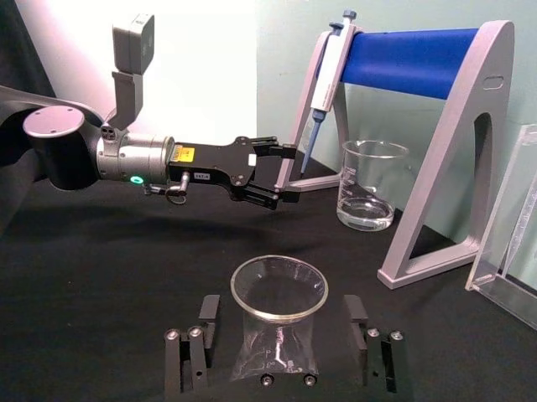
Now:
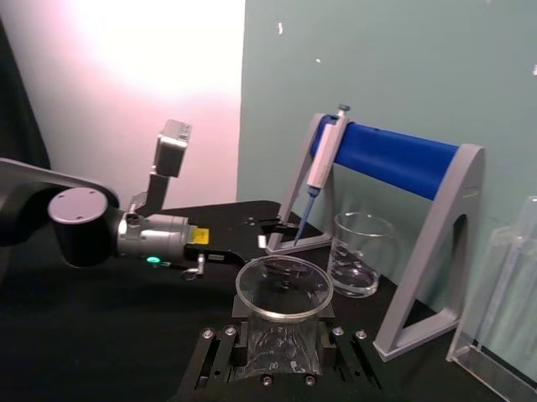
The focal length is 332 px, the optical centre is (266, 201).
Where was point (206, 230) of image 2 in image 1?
[192, 149]
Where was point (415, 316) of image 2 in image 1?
[430, 247]
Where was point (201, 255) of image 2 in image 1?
[186, 174]
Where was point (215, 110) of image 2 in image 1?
[228, 56]
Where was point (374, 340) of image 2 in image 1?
[382, 269]
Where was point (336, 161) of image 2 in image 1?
[342, 79]
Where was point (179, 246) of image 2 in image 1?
[161, 163]
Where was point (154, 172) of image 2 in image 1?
[116, 69]
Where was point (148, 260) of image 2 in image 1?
[131, 180]
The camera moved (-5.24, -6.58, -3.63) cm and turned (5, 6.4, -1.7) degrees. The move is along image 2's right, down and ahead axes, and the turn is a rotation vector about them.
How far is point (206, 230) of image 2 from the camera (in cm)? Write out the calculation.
Match in image 1: (192, 149)
Lens distortion: small
Corrected for the turn = (192, 149) rotated by (-5, -6.4, 1.7) degrees = (154, 174)
Shift in y = 174 - 230 = -56 px
Pixels from centre = 174 - 201 = -27 px
Depth = (focal length × move down - pixels from centre × move ahead) / shift = (332 × (-6.58) - (-27) × (-3.63)) / (-56) = (-2184.56 - 98.01) / (-56) = -2282.57 / (-56) = 40.8 cm
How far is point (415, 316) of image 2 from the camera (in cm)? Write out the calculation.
Match in image 1: (430, 247)
Lens distortion: small
Corrected for the turn = (430, 247) rotated by (-5, -6.4, 1.7) degrees = (387, 278)
Shift in y = 278 - 316 = -38 px
Pixels from centre = 278 - 201 = 77 px
Depth = (focal length × move down - pixels from centre × move ahead) / shift = (332 × (-6.58) - 77 × (-3.63)) / (-38) = (-2184.56 - (-279.51)) / (-38) = -1905.05 / (-38) = 50.1 cm
